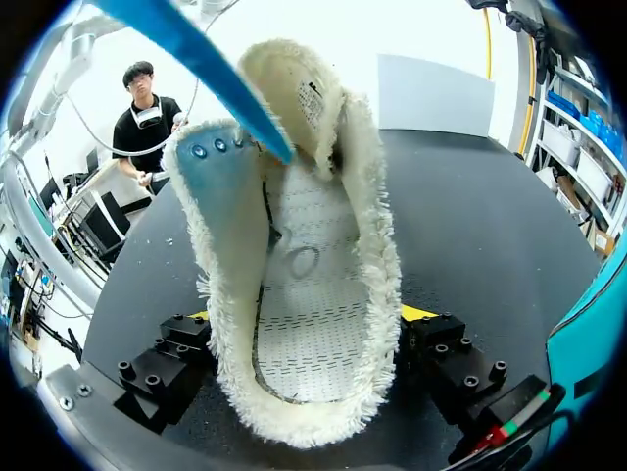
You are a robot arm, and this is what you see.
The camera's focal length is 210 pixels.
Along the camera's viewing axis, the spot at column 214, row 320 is 7.1 cm out.
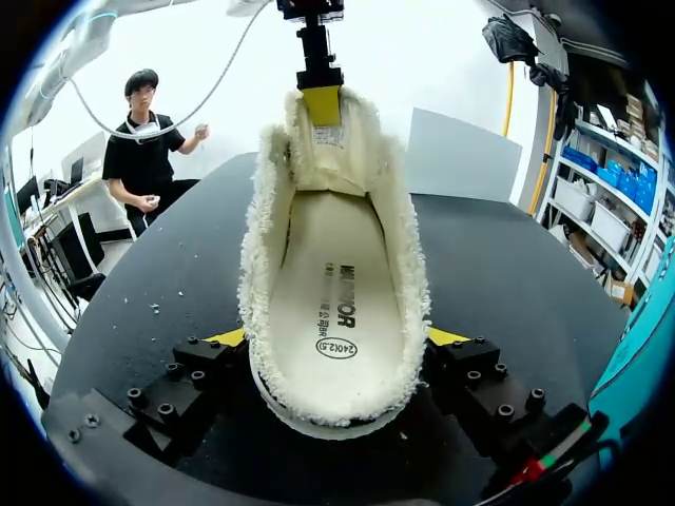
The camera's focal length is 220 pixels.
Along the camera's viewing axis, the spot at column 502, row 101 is 102.3 cm out.
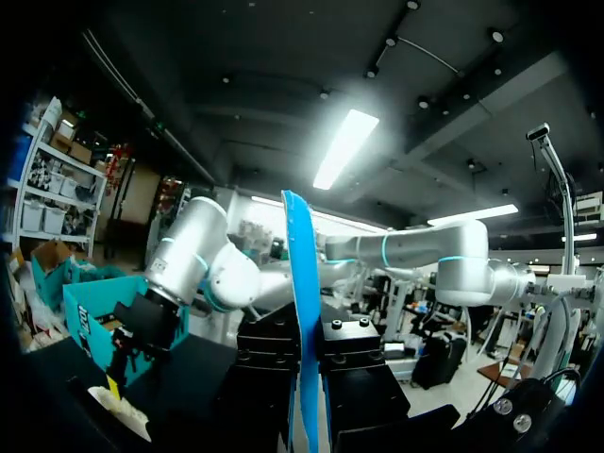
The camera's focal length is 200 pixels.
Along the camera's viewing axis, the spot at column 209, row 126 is 279.2 cm out.
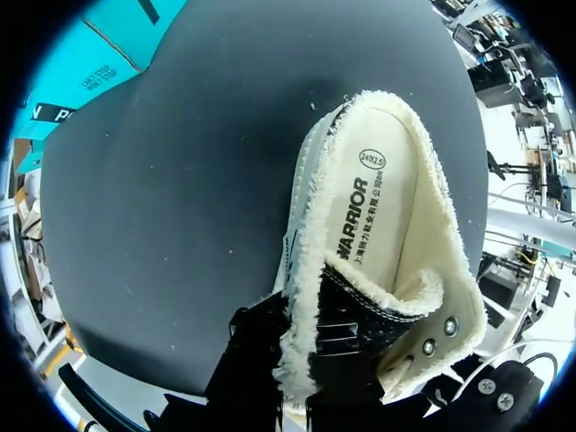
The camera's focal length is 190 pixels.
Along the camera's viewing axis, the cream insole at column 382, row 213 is 11.3 cm out.
